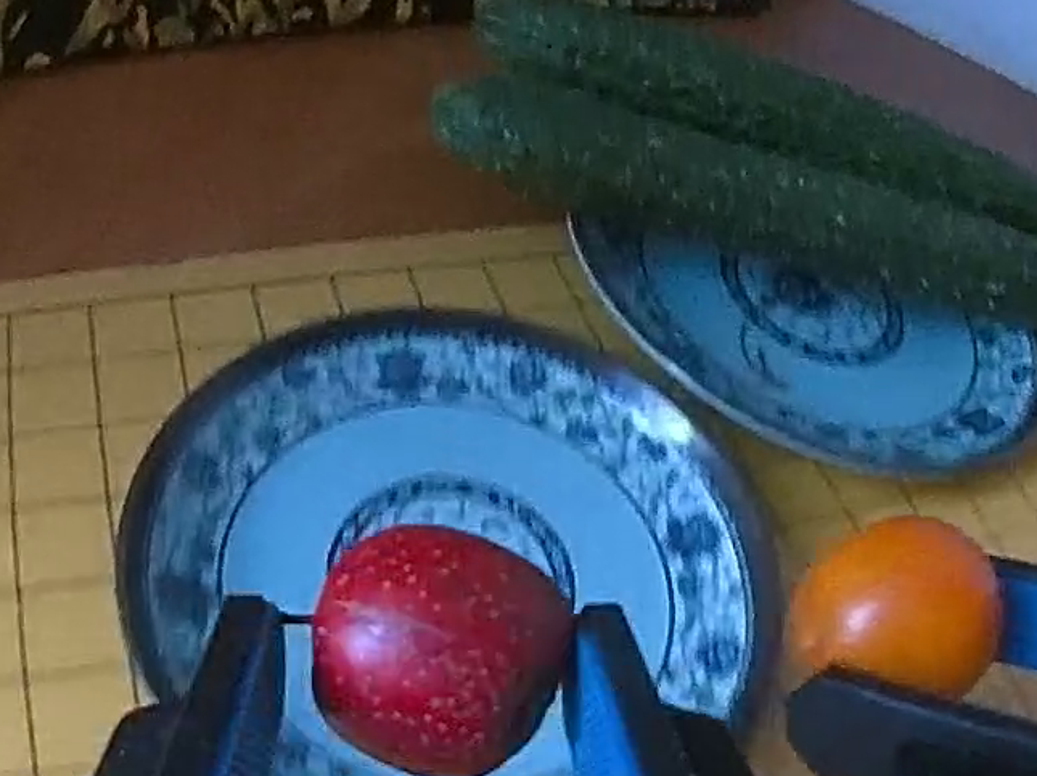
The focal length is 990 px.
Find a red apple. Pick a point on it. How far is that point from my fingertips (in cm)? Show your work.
Where the fingertips would meet: at (409, 628), depth ≈ 13.1 cm
Red apple: at (441, 637), depth ≈ 10.7 cm
Forward = object depth - fingertip depth = 10.7 - 13.1 = -2.4 cm
Right of the fingertips ≈ 0.4 cm
Down from the fingertips ≈ -0.5 cm
Straight-line distance = sqrt(forward^2 + right^2 + down^2) = sqrt((-2.4)^2 + 0.4^2 + (-0.5)^2) = 2.5 cm
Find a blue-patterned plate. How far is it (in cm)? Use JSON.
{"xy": [843, 375], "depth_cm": 28.4}
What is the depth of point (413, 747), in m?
0.109
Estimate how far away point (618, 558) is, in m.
0.231
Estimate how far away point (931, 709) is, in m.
0.115
